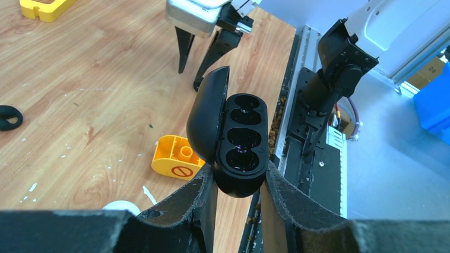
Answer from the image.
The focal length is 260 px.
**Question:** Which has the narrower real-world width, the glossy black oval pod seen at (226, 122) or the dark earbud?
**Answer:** the dark earbud

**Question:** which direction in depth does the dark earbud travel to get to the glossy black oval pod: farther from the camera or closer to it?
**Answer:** closer

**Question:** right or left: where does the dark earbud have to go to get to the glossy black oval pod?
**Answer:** right

